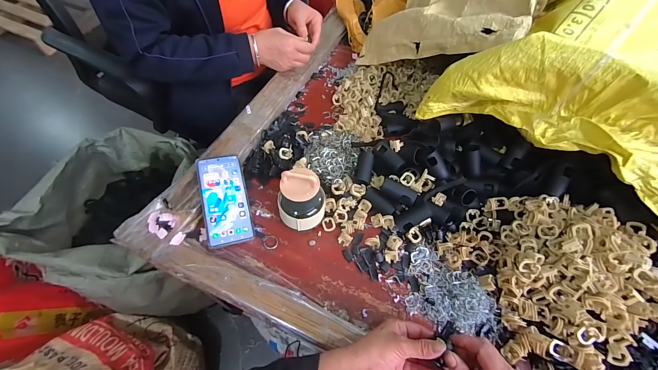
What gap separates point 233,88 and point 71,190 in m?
0.48

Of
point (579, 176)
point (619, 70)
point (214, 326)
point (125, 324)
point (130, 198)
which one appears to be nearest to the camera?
point (619, 70)

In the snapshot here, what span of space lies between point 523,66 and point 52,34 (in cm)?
101.7

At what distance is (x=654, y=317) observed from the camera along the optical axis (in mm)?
367

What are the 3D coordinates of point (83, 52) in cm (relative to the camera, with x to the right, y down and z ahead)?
(-58.8, -31.9, 67.5)

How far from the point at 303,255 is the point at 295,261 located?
0.055ft

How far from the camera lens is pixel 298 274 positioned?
46.0cm

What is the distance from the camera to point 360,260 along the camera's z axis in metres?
0.47

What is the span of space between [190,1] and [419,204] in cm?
57.8

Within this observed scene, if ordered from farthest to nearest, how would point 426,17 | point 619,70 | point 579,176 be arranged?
point 426,17 > point 579,176 > point 619,70

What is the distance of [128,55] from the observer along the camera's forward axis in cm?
53.2

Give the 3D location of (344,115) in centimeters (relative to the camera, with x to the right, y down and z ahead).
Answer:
(3.5, -15.6, 63.4)

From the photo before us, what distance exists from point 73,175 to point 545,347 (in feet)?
3.34

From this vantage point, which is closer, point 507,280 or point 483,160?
point 507,280

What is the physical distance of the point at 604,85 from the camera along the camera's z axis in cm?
37.8

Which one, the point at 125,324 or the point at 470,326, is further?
the point at 125,324

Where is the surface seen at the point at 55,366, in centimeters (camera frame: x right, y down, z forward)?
(-58.1, 38.5, 59.7)

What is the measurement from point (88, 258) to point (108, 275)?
0.05 meters

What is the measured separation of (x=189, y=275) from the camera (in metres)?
0.44

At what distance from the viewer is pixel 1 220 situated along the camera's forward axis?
580 millimetres

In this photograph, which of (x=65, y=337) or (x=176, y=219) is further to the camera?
(x=65, y=337)

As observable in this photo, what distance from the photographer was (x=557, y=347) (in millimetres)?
390

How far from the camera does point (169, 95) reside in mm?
679
